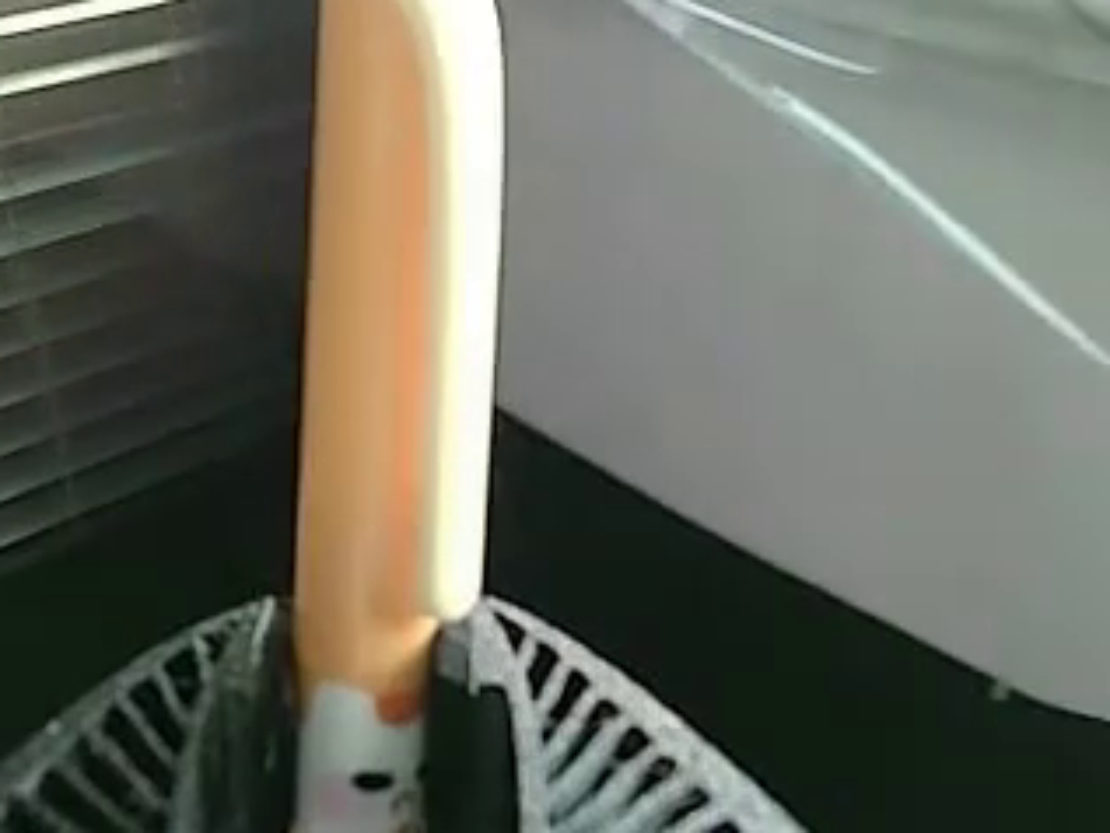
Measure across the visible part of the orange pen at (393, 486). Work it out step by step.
Real span ~ 1.6 cm
Edge pixels: (298, 482), (483, 491)
Apparent span = sqrt((483 - 298)**2 + (491 - 482)**2) = 185 px
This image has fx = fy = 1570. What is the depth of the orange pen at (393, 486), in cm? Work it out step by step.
Depth = focal length * real span / apparent span = 1570 * 1.6 / 185 = 13.6 cm
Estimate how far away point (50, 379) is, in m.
0.814
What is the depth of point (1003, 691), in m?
0.631
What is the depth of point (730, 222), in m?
0.660
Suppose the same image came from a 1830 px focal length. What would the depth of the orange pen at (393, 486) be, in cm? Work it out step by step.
Depth = focal length * real span / apparent span = 1830 * 1.6 / 185 = 15.8 cm
